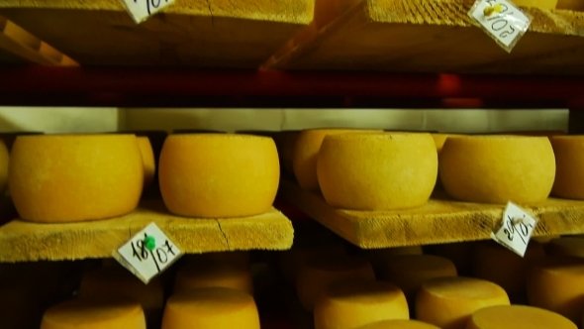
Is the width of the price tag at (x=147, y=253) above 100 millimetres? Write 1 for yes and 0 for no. 0
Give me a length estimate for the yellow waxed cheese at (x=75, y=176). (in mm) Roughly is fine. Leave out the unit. 202
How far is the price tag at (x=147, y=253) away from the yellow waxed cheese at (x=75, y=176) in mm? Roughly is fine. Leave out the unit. 159
